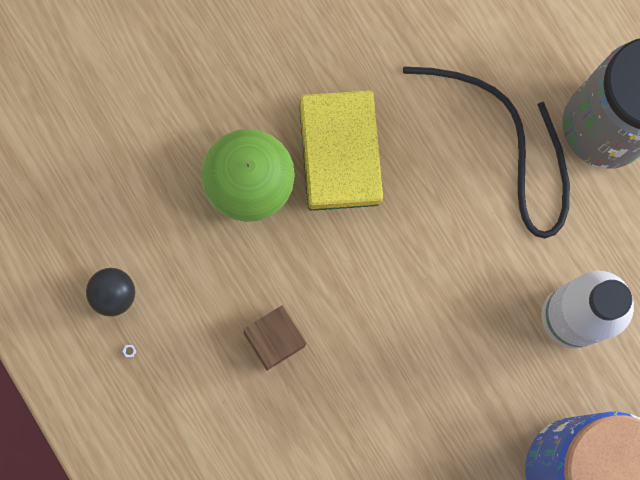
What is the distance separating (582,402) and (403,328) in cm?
16.2

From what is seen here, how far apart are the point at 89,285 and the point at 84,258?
0.138 feet

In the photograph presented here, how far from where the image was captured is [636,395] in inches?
43.69

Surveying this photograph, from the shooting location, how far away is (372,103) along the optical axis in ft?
3.64

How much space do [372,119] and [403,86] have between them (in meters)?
0.06

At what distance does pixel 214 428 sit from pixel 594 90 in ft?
1.34

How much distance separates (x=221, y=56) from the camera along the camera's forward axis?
44.74 inches

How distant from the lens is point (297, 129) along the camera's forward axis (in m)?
1.13

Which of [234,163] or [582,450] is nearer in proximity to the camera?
[582,450]

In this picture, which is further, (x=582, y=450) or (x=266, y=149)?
(x=266, y=149)

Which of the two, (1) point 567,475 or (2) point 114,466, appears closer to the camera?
(1) point 567,475

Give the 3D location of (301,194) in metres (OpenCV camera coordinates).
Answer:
(-0.016, -0.039, 1.121)

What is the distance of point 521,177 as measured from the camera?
112.9cm

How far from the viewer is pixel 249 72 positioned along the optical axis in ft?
3.73

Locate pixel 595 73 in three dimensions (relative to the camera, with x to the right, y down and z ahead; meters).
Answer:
(0.219, -0.132, 1.048)

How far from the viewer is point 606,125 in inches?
40.96

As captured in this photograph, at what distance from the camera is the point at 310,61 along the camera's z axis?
1.14 meters
